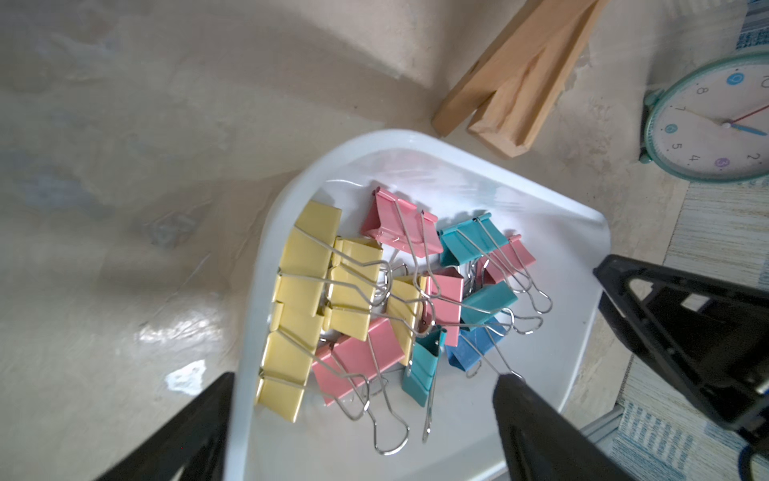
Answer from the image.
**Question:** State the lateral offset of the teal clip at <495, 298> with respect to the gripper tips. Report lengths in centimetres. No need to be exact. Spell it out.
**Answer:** Right by nine centimetres

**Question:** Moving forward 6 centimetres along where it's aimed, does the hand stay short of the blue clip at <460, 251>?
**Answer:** Yes

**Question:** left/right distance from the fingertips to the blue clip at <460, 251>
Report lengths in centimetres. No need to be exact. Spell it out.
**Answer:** Right by six centimetres

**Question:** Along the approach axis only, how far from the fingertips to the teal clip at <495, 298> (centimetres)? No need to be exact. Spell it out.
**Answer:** Nine centimetres

